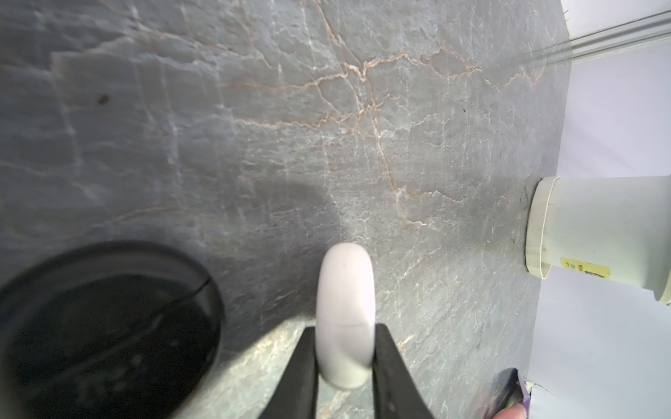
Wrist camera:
Operator: Which way should the white plant pot seen at x=599, y=233 be pushed to move it toward the middle of the photo, right or left?
Robot: left
Operator: When listing objects in order starting from the image's right edge, does the yellow label seen at x=585, y=270 come after or before the gripper?
Robot: before
Operator: For a narrow frame that holds only half the photo, left or right, which half should go in so the part of the white plant pot seen at x=599, y=233 is excluded?
Robot: left
